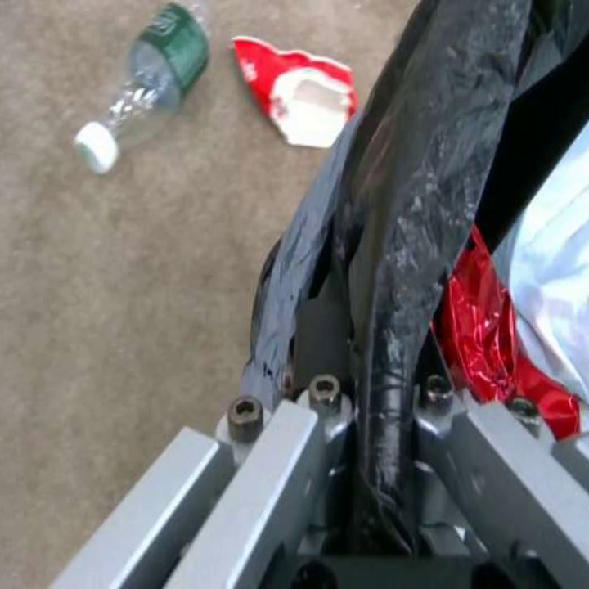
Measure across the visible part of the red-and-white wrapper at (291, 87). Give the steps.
Actual size ≈ 10.4 cm
Edges: (280, 132), (301, 51)
Apparent size = √((301 − 280)² + (132 − 51)²) = 84 px
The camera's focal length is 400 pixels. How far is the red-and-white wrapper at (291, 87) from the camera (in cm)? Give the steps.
Distance from the camera = focal length × actual size / apparent size = 400 × 10.4 / 84 = 49.5 cm
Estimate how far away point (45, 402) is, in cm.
32.3
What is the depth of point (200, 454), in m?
0.078
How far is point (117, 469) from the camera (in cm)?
33.8
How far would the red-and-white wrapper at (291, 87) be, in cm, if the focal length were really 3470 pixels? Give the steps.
Distance from the camera = focal length × actual size / apparent size = 3470 × 10.4 / 84 = 429.6 cm
